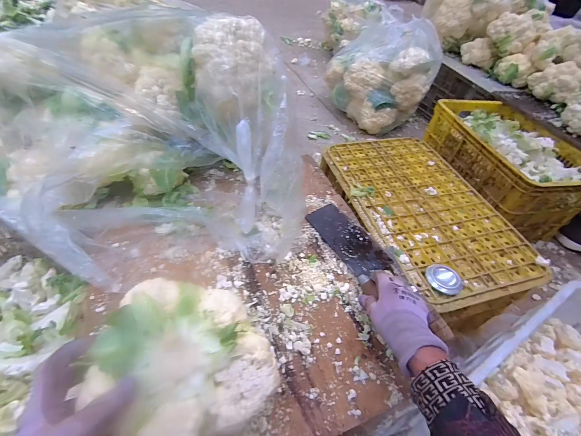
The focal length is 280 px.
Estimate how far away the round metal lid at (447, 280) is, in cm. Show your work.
Edges: (426, 268), (461, 291)
Physical size ≈ 7.6 cm
Size in the image = √((461 − 426)² + (291 − 268)²) = 42 px
Depth = focal length × physical size ÷ size in the image = 280 × 7.6 ÷ 42 = 50.7 cm
